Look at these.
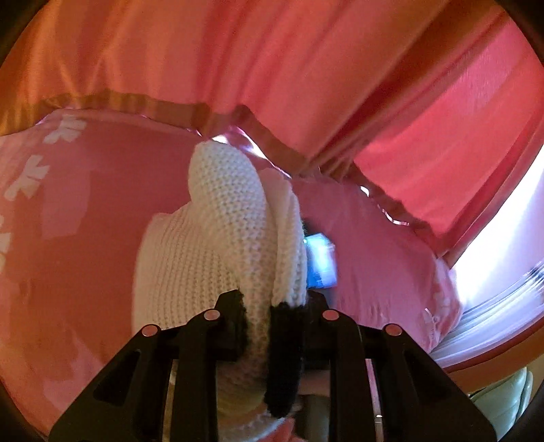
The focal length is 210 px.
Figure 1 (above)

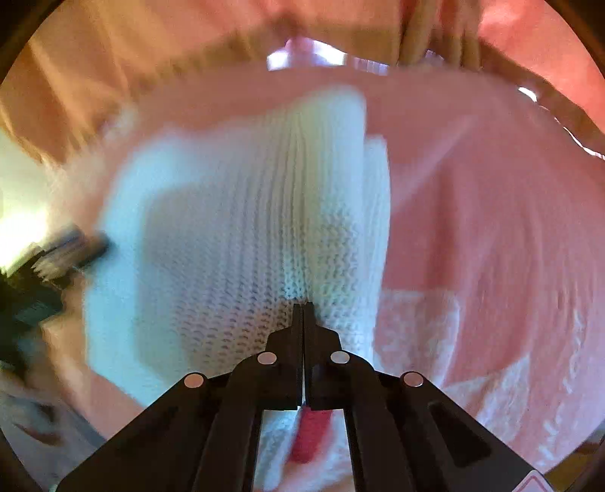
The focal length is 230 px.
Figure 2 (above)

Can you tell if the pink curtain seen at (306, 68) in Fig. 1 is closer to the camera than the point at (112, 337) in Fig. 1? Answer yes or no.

No.

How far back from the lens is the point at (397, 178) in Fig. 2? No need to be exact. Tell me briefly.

Close to 206 millimeters.

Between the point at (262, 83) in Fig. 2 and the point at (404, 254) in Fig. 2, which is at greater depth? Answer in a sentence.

My answer is the point at (262, 83) in Fig. 2.

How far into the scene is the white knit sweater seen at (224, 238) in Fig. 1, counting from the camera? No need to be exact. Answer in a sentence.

That's 110 millimeters.

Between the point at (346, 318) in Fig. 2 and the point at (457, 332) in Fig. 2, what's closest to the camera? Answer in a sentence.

The point at (346, 318) in Fig. 2 is closer.

